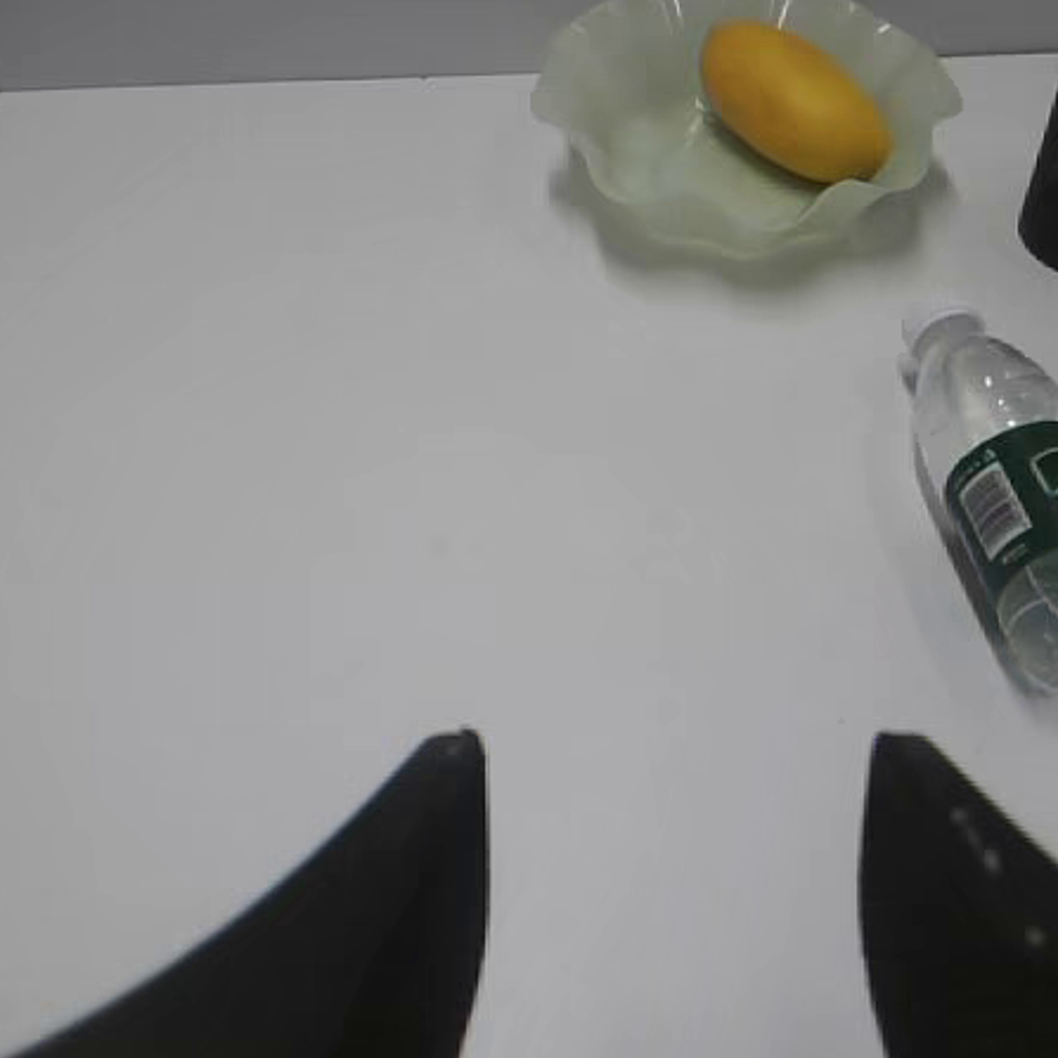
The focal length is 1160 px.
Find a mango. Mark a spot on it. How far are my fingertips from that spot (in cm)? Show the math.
Where the fingertips would meet: pixel (673, 849), depth ≈ 12.0 cm
Mango: pixel (775, 86), depth ≈ 58.6 cm
Forward = object depth - fingertip depth = 58.6 - 12.0 = 46.6 cm
Right of the fingertips ≈ 6.2 cm
Down from the fingertips ≈ -24.6 cm
Distance = √(forward² + right² + down²) = √(46.6² + 6.2² + (-24.6)²) = 53.1 cm
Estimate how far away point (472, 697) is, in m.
0.405
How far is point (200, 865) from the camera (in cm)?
36.3
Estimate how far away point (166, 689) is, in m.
0.404
